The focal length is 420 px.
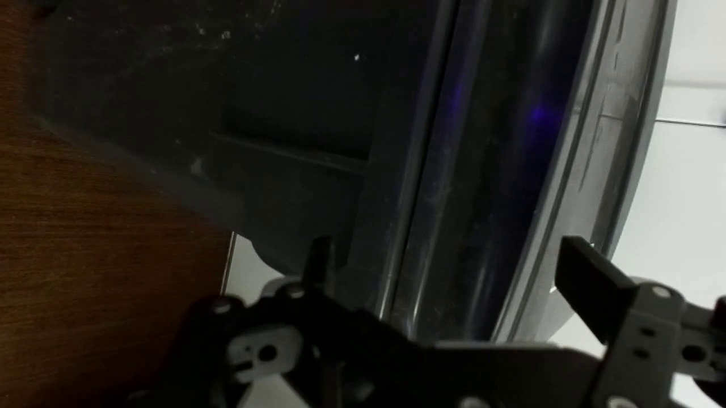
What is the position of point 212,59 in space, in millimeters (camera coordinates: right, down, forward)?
(-146, -138, 393)

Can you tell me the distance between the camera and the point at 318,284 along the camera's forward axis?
0.409 ft

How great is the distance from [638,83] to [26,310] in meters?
1.328

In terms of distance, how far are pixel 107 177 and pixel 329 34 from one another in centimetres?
100.0

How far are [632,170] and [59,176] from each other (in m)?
1.154

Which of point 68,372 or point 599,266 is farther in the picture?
point 68,372

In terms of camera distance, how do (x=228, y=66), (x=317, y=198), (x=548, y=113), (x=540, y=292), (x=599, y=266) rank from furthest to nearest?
(x=228, y=66)
(x=317, y=198)
(x=540, y=292)
(x=548, y=113)
(x=599, y=266)

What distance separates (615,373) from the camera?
3.02 inches

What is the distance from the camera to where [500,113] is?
0.711 feet

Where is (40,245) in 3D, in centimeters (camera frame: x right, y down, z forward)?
(-78.8, 9.6, 100.6)

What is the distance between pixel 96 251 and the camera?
1.105 m

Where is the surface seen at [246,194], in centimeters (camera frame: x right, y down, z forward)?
(-10.1, -1.0, 35.1)

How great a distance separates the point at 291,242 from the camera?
31.3 centimetres

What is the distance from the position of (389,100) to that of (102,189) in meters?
1.087

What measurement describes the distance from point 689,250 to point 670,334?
637 millimetres

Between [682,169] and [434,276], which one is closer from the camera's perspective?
[434,276]

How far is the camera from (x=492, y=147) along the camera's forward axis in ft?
0.722

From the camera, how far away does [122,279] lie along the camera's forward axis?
3.863 ft

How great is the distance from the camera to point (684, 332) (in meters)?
0.108

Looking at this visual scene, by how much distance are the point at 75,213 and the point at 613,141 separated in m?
1.159

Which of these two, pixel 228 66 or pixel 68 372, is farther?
pixel 68 372

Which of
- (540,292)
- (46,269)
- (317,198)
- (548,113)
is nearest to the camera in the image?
(548,113)

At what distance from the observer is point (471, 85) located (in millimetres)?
206
